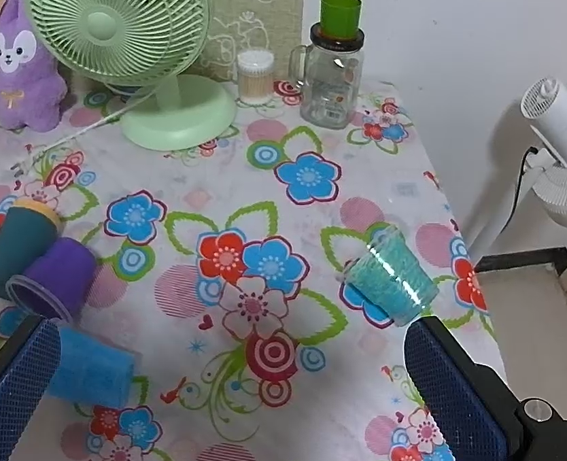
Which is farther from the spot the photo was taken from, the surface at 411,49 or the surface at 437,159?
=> surface at 437,159
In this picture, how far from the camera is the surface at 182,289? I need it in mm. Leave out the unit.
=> 429
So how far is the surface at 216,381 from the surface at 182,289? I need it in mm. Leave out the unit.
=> 109
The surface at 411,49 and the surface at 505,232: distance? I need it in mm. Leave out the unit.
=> 788
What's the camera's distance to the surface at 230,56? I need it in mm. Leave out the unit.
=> 646
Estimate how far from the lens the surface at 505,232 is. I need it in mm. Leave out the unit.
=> 1200
